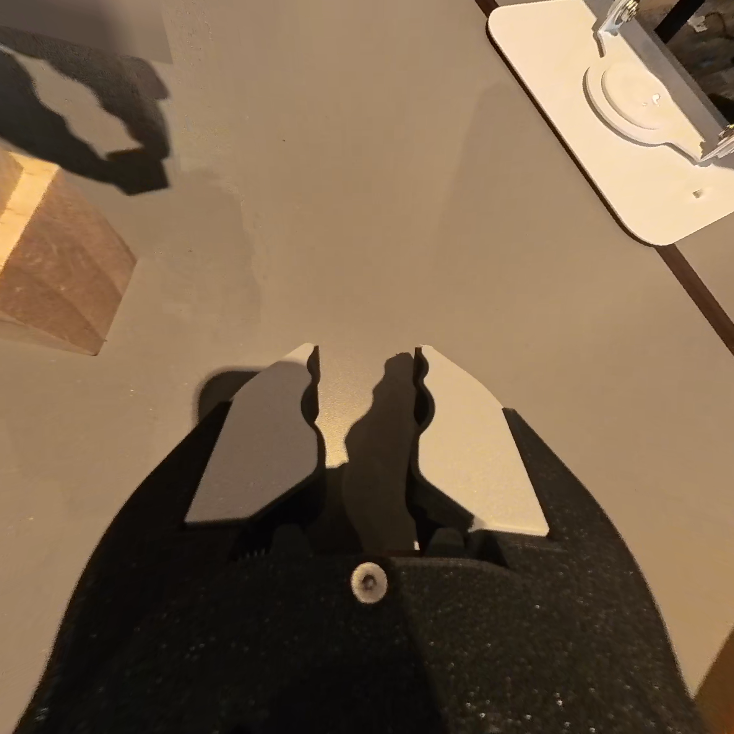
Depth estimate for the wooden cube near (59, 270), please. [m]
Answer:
roughly 0.106 metres
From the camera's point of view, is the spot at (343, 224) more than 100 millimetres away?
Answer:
yep
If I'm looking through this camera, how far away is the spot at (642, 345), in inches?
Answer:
roughly 7.6 inches
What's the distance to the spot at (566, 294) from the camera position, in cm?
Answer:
roughly 19.1 centimetres
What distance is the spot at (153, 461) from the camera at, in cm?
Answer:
roughly 12.7 centimetres
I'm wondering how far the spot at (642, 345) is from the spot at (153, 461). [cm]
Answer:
roughly 27.3 centimetres
